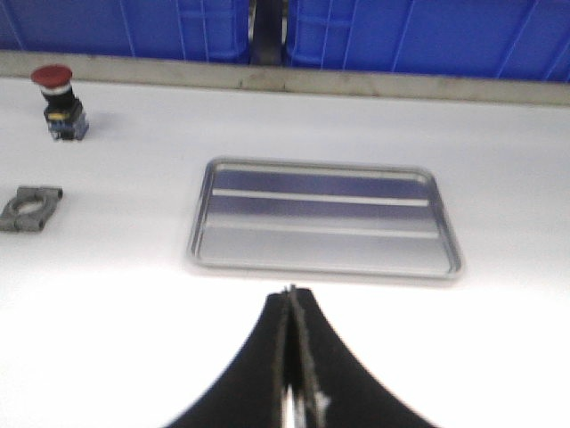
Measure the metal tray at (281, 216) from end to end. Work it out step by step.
Physical span ≈ 23.6 cm
Opposite edges: (196, 211), (449, 224)
Apparent span = √((449 − 196)² + (224 − 211)²) = 253 px
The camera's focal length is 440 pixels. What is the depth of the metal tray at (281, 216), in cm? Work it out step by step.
Depth = focal length × physical span ÷ apparent span = 440 × 23.6 ÷ 253 = 41.0 cm
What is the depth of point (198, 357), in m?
0.32
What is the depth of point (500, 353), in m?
0.33
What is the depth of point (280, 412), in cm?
6.6
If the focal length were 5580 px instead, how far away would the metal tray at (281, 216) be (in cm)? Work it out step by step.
Depth = focal length × physical span ÷ apparent span = 5580 × 23.6 ÷ 253 = 520.5 cm
